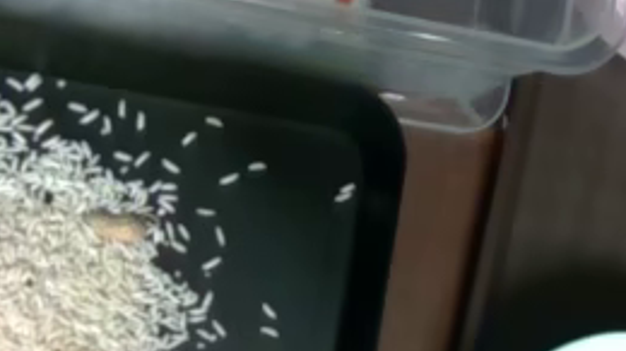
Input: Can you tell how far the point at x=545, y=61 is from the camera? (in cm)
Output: approximately 21.3 centimeters
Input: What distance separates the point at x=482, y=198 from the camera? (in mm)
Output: approximately 313 millimeters
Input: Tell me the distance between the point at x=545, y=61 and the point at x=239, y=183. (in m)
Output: approximately 0.136 meters
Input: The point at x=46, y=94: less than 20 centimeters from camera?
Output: no
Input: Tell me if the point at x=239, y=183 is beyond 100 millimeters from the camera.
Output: yes
